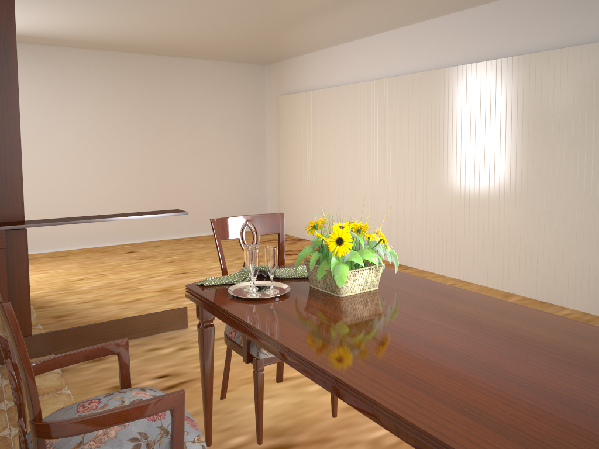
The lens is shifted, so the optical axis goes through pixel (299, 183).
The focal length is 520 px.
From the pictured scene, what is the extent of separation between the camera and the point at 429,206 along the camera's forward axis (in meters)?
5.03

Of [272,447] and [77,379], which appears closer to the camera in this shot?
[272,447]

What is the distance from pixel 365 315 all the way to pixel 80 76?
5901mm

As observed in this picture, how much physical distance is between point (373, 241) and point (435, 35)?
149 inches

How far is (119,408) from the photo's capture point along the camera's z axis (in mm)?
1067

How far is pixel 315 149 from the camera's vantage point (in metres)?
6.62

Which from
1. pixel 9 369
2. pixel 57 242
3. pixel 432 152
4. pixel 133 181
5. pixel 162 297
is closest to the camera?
pixel 9 369

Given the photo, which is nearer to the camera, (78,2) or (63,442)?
(63,442)

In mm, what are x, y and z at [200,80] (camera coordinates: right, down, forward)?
(-1371, -1422, 7150)

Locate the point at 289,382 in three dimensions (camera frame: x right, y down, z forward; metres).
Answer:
(-0.05, 1.04, 2.71)

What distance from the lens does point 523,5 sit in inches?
165

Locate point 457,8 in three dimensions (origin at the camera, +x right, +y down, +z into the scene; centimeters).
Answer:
(141, -156, 461)

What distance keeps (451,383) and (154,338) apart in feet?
8.92

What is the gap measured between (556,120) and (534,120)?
18 cm

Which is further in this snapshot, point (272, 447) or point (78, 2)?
point (78, 2)

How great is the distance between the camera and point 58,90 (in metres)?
6.19

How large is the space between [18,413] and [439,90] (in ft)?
14.5

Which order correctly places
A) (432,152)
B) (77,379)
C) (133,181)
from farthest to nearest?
(133,181), (432,152), (77,379)

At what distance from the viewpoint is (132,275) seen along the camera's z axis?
5009 millimetres

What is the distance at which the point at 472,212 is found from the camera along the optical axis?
4.61 metres

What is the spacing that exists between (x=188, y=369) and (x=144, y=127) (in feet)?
14.7

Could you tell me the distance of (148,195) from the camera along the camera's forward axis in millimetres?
6844

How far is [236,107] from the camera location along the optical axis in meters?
7.47
